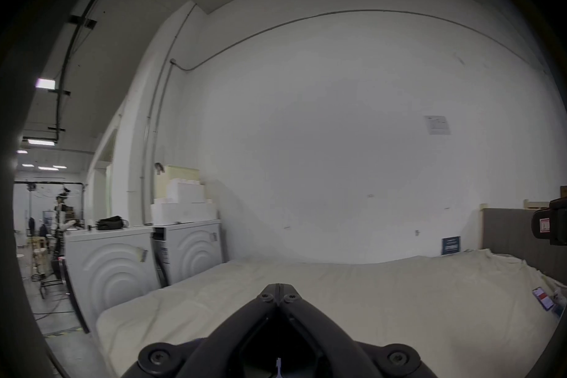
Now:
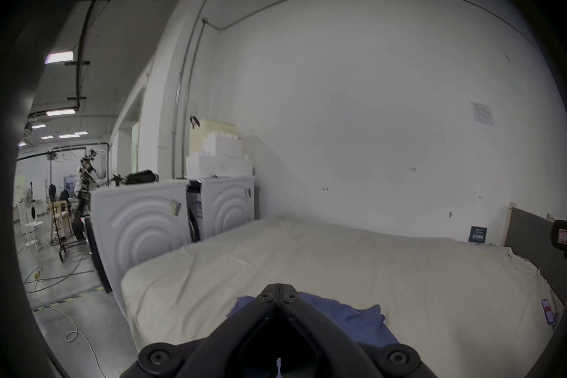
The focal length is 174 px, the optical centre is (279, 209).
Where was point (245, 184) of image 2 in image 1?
[210, 229]
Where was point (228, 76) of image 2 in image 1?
[193, 120]
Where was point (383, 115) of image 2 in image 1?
[336, 148]
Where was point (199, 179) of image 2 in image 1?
[163, 226]
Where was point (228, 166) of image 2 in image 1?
[192, 211]
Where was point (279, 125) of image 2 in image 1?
[240, 168]
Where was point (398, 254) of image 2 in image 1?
[360, 283]
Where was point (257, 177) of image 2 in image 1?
[222, 220]
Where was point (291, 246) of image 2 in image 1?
[251, 287]
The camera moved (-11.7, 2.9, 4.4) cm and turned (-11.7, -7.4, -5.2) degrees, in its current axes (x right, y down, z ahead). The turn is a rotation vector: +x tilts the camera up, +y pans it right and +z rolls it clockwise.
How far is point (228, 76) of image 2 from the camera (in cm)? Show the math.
Same point in image 1: (193, 120)
Lens distortion: too large to triangulate
Depth: about 159.2 cm
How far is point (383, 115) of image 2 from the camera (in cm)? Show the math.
Same point in image 1: (336, 148)
Lens distortion: too large to triangulate
Depth: about 97.0 cm
